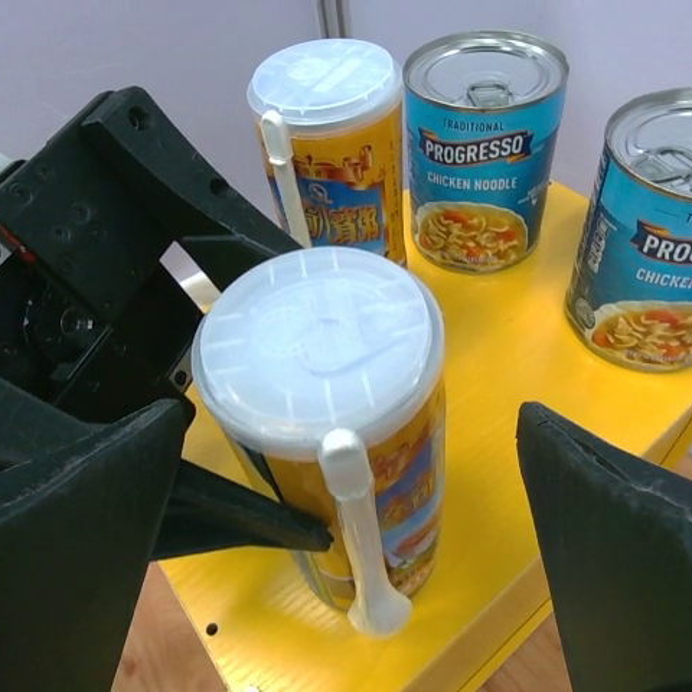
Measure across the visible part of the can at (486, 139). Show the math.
Actual size ≈ 13.6 cm
Opposite edges: (486, 30), (486, 271)
Size in the image = 271 − 30 = 241 px
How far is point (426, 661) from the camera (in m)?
0.221
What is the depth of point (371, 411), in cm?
12.5
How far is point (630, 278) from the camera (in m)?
0.258
